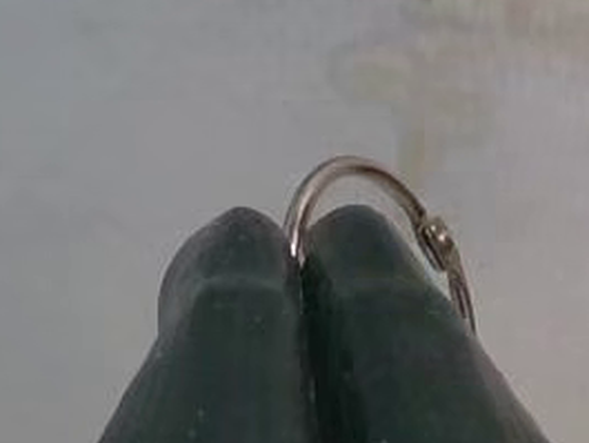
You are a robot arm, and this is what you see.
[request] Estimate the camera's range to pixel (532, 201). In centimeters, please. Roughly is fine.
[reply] Approximately 25cm.
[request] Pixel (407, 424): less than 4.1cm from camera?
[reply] Nope.
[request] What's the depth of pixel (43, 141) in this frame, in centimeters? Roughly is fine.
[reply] Approximately 25cm.
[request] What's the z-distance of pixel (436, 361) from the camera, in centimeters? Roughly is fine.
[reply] Approximately 7cm.
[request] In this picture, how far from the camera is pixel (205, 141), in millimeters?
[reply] Approximately 243mm.
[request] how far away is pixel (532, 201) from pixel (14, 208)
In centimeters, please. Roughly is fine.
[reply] Approximately 15cm.
